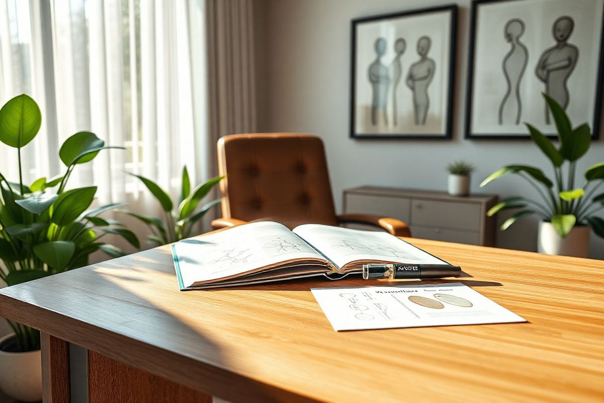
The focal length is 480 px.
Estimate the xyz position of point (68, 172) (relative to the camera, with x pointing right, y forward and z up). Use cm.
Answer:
(-78, 161, 10)

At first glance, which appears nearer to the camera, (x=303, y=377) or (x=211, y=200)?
(x=303, y=377)

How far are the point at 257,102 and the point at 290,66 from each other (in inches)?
14.1

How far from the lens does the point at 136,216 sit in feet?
7.06

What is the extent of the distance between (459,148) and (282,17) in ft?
5.32

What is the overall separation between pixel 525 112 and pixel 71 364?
8.86 ft

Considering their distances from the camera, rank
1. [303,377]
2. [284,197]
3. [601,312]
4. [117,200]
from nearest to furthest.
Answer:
[303,377] → [601,312] → [284,197] → [117,200]

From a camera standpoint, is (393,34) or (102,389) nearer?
(102,389)

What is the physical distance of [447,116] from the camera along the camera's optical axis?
9.83 ft

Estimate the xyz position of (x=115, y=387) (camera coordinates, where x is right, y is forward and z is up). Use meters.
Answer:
(-0.35, 0.90, -0.35)

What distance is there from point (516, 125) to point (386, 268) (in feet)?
7.47

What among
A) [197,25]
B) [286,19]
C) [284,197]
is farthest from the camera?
[286,19]

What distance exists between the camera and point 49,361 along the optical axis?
2.72 ft

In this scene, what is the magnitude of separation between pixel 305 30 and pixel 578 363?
10.7 feet

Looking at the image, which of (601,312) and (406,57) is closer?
(601,312)

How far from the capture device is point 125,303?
30.5 inches

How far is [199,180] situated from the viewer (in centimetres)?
310

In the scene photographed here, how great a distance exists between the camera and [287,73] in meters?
3.61

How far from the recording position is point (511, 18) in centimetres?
276

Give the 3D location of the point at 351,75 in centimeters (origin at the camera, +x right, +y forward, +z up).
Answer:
(33, 329, 85)

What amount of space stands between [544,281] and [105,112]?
7.15 ft

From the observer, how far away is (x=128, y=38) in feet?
8.41

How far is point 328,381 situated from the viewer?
54cm
